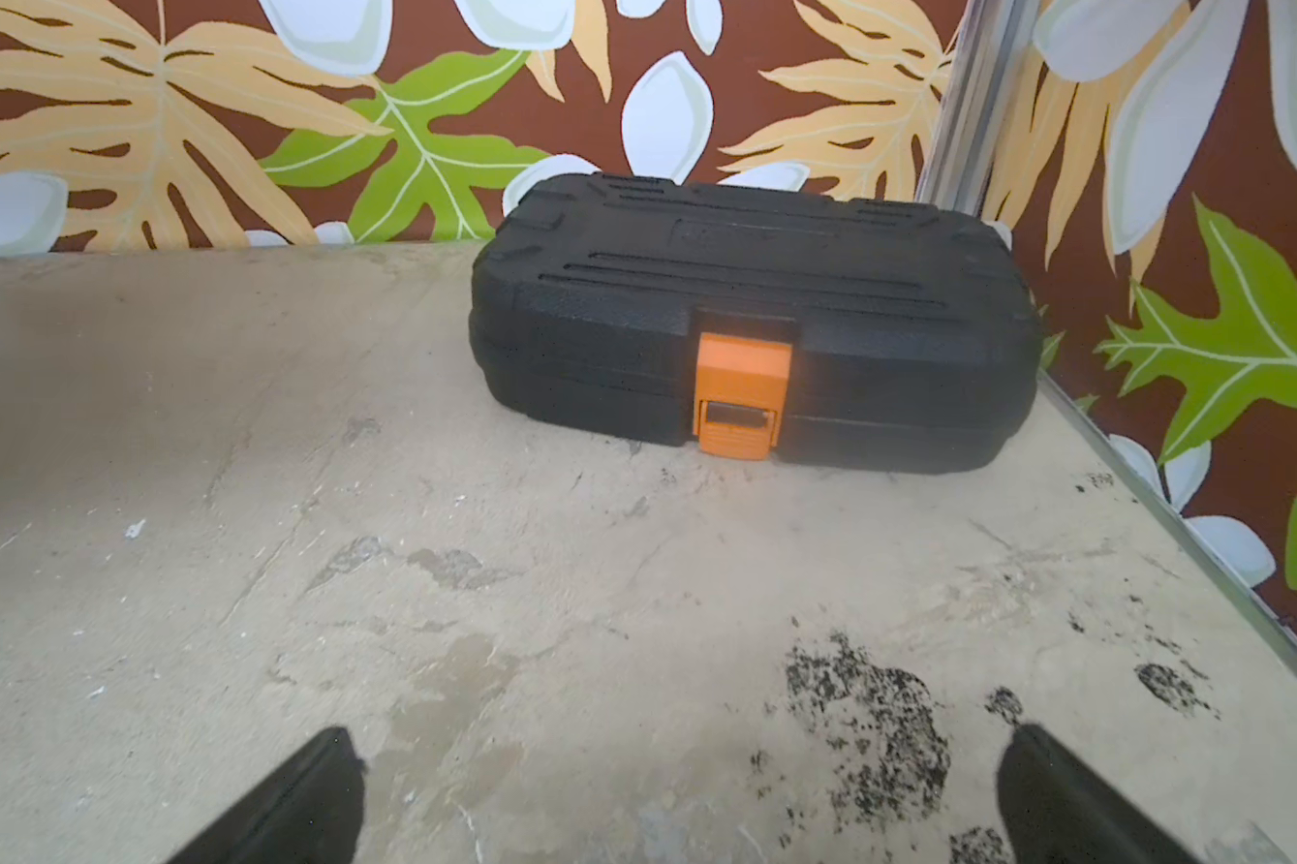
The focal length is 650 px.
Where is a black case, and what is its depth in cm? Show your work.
Position in the image: (757, 317)
Edges: (470, 294), (1039, 352)
Apparent span = sqrt((1039 - 470)**2 + (352 - 294)**2) = 572 px
True span ~ 23.2 cm
Distance from the camera = focal length * true span / apparent span = 650 * 23.2 / 572 = 26.4 cm
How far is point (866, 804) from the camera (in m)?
0.188
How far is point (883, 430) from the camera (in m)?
0.267
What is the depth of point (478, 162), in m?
0.458
